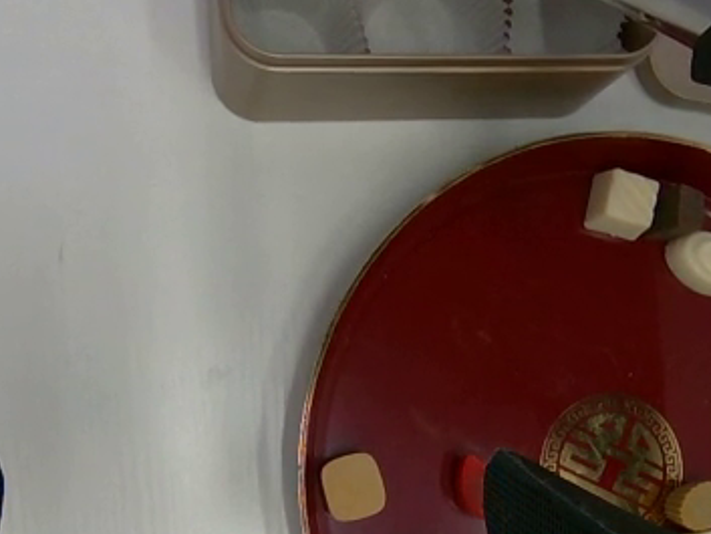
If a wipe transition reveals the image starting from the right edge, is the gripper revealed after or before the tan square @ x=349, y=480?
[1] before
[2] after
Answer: 2
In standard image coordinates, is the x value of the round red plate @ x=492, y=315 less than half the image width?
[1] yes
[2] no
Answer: 2
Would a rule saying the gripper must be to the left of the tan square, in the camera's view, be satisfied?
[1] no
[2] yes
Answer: 2
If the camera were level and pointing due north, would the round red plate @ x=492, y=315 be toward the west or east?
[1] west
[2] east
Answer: 2
